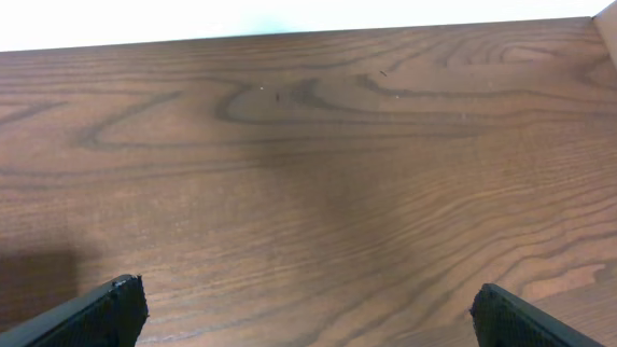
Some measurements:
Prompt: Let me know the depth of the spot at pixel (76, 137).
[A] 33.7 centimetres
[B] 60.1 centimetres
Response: [A] 33.7 centimetres

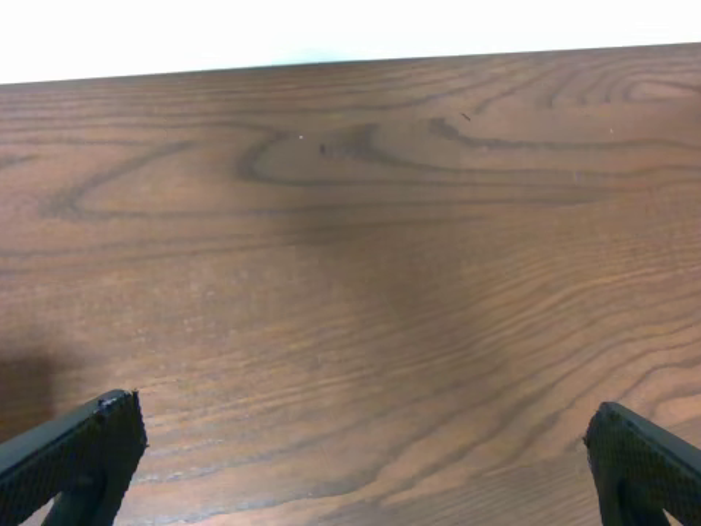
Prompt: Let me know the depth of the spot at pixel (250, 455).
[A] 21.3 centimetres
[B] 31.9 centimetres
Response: [B] 31.9 centimetres

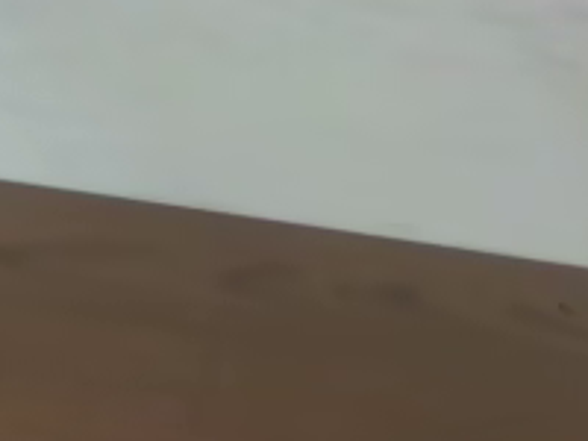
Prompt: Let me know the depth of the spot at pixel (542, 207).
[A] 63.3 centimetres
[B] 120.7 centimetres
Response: [A] 63.3 centimetres

